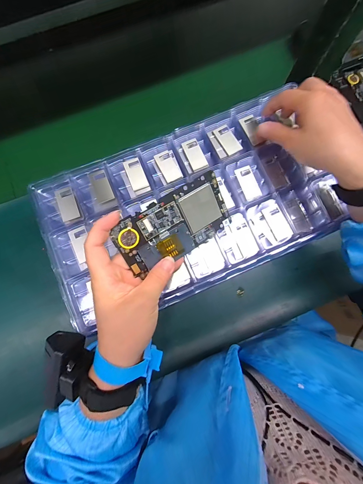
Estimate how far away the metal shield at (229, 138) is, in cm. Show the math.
Edge pixels: (218, 127), (236, 153)
True size: about 4.2 cm
Apparent size = sqrt((236 - 218)^2 + (153 - 127)^2) = 32 px
Focal length: about 240 px
Distance from the camera = focal length * true size / apparent size = 240 * 4.2 / 32 = 31.5 cm
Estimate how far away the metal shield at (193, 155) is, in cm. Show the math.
Edge pixels: (188, 140), (201, 169)
True size: about 4.3 cm
Apparent size = sqrt((201 - 188)^2 + (169 - 140)^2) = 32 px
Distance from the camera = focal length * true size / apparent size = 240 * 4.3 / 32 = 32.2 cm
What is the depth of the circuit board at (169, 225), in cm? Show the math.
Edge pixels: (119, 253), (222, 195)
True size: about 12.3 cm
Apparent size = sqrt((222 - 119)^2 + (253 - 195)^2) = 118 px
Distance from the camera = focal length * true size / apparent size = 240 * 12.3 / 118 = 25.0 cm
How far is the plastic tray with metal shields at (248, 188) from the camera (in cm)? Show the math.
Edge pixels: (60, 289), (336, 181)
True size: about 38.0 cm
Apparent size = sqrt((336 - 60)^2 + (289 - 181)^2) = 296 px
Distance from the camera = focal length * true size / apparent size = 240 * 38.0 / 296 = 30.8 cm
